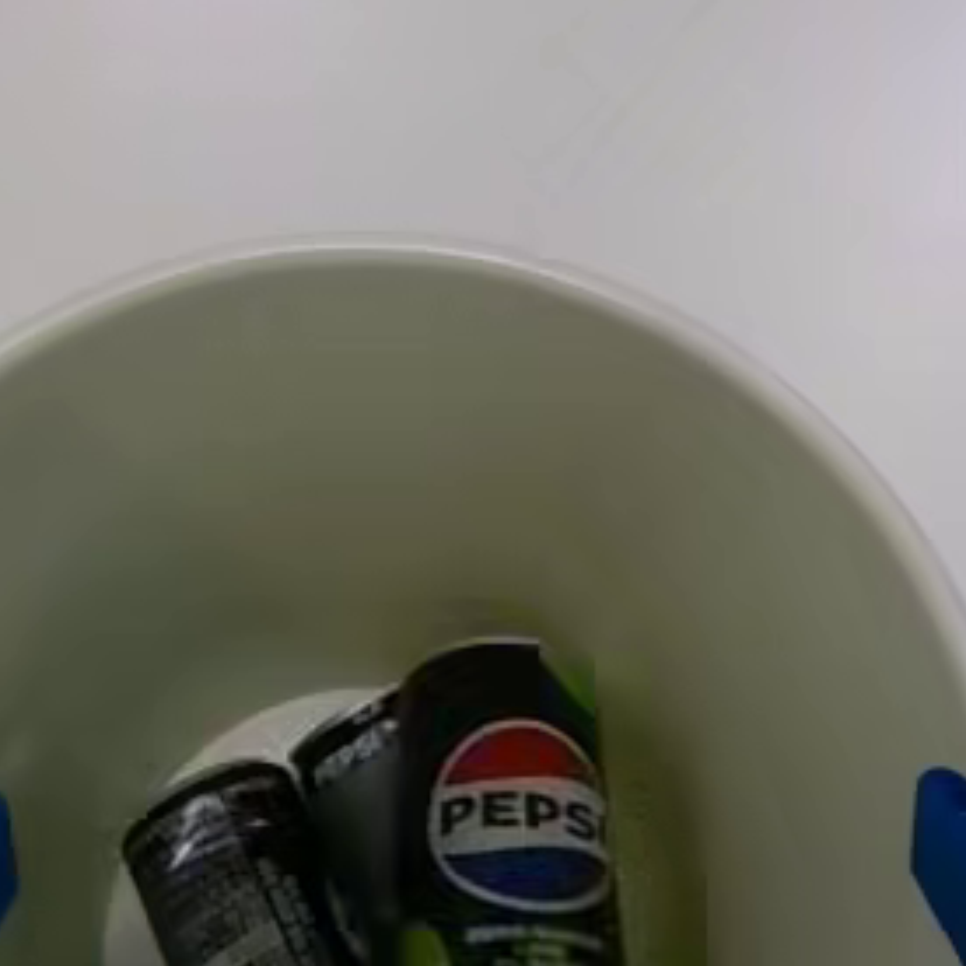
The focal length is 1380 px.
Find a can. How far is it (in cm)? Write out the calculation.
Pixel: (509, 943)
Edge pixels: (400, 887), (614, 887)
Size in pixels = 614 − 400 = 214 px
True size ≈ 4.7 cm
Distance from the camera = focal length × true size / size in pixels = 1380 × 4.7 / 214 = 30.3 cm
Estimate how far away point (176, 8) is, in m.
0.555
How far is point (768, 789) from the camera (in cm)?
28.7
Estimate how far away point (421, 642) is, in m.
0.367
